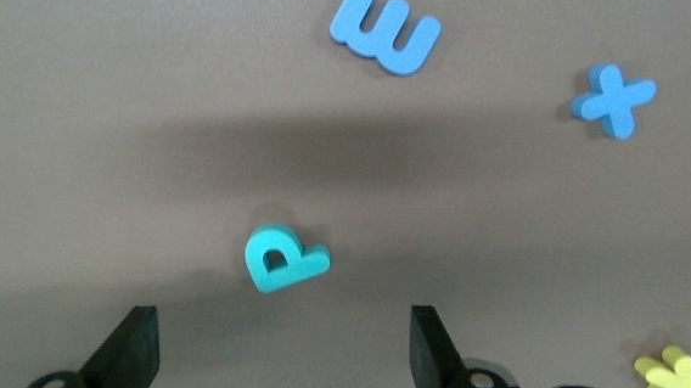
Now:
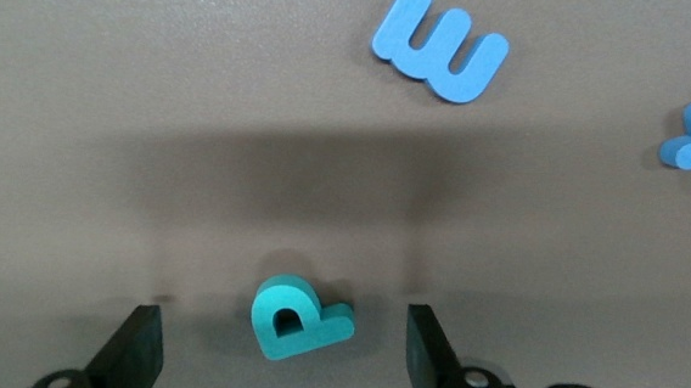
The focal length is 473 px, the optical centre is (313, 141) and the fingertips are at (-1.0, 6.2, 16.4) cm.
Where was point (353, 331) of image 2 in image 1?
[329, 265]
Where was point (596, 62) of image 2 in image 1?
[515, 35]
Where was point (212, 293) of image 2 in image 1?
[211, 243]
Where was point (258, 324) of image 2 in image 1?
[251, 263]
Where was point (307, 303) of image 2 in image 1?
[290, 244]
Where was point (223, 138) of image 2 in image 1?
[213, 115]
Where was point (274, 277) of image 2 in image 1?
[262, 225]
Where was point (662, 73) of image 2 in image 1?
[568, 42]
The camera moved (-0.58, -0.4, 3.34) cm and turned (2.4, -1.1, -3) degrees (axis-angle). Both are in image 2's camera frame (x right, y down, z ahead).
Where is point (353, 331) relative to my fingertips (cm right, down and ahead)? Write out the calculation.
Match in image 1: (329, 265)
Lens distortion: small
Corrected for the turn = (329, 265) rotated by (-2.4, 1.1, 3) degrees = (331, 287)
Shift in y = 287 - 331 = -44 px
Pixels from centre = 287 - 141 = 146 px
Depth = (focal length * move down - pixels from centre * move ahead) / shift = (473 * (-0.4) - 146 * 3.34) / (-44) = (-189.2 - 487.64) / (-44) = -676.84 / (-44) = 15.4 cm
Right of the camera = (x - centre x) * depth / focal length = (353 - 313) * 15.4 / 473 = 1.3 cm
Down from the camera = (y - centre y) * depth / focal length = (331 - 141) * 15.4 / 473 = 6.2 cm
Offset = (right, down, depth) - fingertips = (1.3, 6.2, 15.4) - (-1.0, 6.2, 16.4) = (2.3, 0.0, -1.0) cm
Is that point where the fingertips would close? maybe
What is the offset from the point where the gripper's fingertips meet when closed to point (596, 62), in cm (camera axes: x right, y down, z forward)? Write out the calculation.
Match in image 1: (515, 35)
Lens distortion: small
Corrected for the turn = (515, 35) rotated by (-2.4, 1.1, 3) degrees = (529, 66)
Shift in x = 529 - 596 = -67 px
Pixels from centre = 529 - 313 = 216 px
Depth = (focal length * move right - pixels from centre * move ahead) / shift = (473 * (-0.58) - 216 * 3.34) / (-67) = (-274.34 - 721.44) / (-67) = -995.78 / (-67) = 14.9 cm
Right of the camera = (x - centre x) * depth / focal length = (596 - 313) * 14.9 / 473 = 8.9 cm
Down from the camera = (y - centre y) * depth / focal length = (62 - 141) * 14.9 / 473 = -2.5 cm
Offset = (right, down, depth) - fingertips = (8.9, -2.5, 14.9) - (-1.0, 6.2, 16.4) = (9.9, -8.7, -1.5) cm
Is that point where the fingertips would close? no
